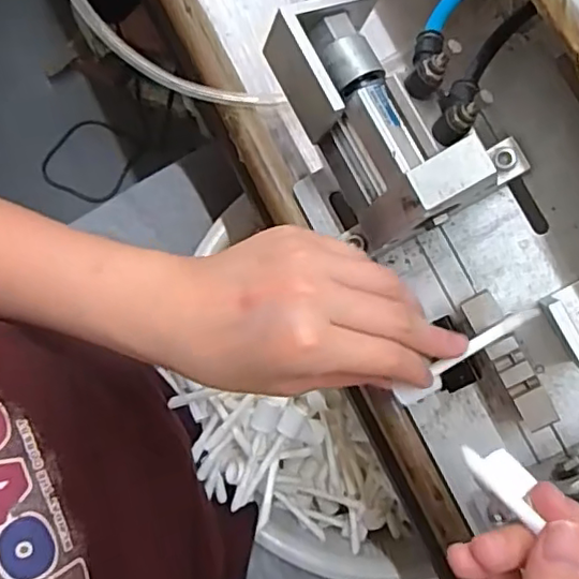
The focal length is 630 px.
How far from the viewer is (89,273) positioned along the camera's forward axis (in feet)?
0.97

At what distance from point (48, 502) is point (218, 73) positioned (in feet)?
0.83

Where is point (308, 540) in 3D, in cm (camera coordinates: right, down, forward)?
(1.8, 20.4, 53.8)

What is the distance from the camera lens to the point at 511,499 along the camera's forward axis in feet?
0.78

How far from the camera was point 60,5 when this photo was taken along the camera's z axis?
1182mm

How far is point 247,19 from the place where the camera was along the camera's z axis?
1.314ft

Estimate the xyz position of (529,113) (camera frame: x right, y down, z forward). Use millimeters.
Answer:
(133, -98, 332)

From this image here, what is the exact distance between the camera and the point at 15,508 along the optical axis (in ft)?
0.79

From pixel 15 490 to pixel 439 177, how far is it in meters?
0.21

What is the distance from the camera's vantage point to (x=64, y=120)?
1150 millimetres

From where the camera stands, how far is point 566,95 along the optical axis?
335 mm

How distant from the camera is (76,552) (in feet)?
0.83

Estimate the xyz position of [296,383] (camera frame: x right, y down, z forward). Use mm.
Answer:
(4, 40, 286)

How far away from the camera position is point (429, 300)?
0.34m

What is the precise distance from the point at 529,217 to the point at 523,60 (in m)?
0.09

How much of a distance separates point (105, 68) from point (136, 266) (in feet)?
3.03

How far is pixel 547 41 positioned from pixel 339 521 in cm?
42.0
